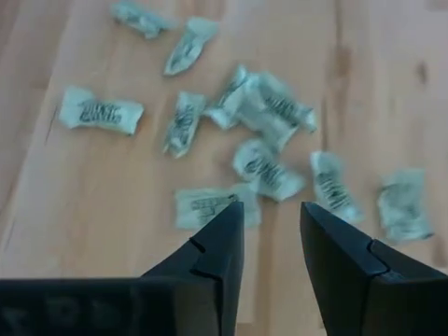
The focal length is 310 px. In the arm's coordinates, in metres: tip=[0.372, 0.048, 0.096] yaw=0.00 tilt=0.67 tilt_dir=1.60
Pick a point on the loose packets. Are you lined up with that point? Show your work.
Loose packets: pixel (262, 140)
Going straight down, the gripper lands at: (269, 242)
Error right in the image ≈ -0.005 m
Error up in the image ≈ 0.072 m
Image right, in the arm's axes = (cos(yaw), sin(yaw)) = (cos(0.00), sin(0.00)) = (1.000, 0.000)
Image up, in the arm's axes = (-sin(yaw), cos(yaw)) = (0.000, 1.000)
Move = error right * image right + error up * image up = -0.005 * (1.000, 0.000) + 0.072 * (0.000, 1.000) = (-0.005, 0.072) m
Goal = tip + move = (0.372, 0.048) + (-0.005, 0.072) = (0.367, 0.120) m
Distance to move = sqrt((-0.005)^2 + 0.072^2) = 0.072 m
Lined up (within 0.02 m)? 0.072 >= 0.02, so no
